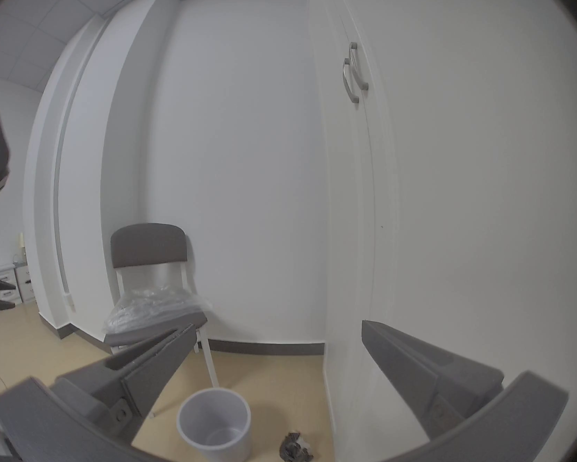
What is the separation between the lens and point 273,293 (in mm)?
901

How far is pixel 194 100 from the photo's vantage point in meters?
0.818

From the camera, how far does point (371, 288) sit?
0.913 feet

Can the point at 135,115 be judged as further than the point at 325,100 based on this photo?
Yes

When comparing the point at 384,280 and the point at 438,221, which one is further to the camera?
the point at 384,280

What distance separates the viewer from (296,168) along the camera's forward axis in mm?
851

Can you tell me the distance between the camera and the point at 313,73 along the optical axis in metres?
0.798

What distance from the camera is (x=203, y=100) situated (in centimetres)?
81.9

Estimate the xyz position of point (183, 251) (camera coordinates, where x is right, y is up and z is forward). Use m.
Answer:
(-0.551, -0.105, 0.836)

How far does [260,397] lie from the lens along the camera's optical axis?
0.618 meters

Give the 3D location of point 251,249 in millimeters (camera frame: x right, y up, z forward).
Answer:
(-188, -91, 884)

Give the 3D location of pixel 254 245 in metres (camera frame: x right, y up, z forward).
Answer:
(-0.170, -0.071, 0.882)

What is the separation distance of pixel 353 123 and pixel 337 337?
0.558 m

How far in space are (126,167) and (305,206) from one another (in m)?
1.036

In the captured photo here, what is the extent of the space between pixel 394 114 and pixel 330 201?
411 mm

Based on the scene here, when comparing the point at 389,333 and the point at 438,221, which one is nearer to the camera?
the point at 389,333

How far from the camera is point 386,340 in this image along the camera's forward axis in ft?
0.224

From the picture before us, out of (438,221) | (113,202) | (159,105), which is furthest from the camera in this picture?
(159,105)

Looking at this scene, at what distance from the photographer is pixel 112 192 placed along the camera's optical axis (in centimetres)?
66.5

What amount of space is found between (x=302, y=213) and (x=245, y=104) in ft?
2.176

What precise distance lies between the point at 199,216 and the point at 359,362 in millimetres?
912

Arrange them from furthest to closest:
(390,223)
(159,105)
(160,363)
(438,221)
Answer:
1. (159,105)
2. (390,223)
3. (438,221)
4. (160,363)

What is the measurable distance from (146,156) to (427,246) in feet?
4.280
